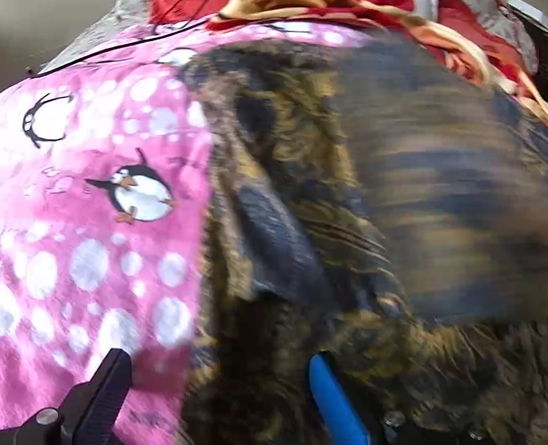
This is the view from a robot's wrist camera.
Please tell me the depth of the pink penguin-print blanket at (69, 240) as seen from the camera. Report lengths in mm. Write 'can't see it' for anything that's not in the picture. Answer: 124 millimetres
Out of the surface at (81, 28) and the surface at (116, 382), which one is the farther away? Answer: The surface at (81, 28)
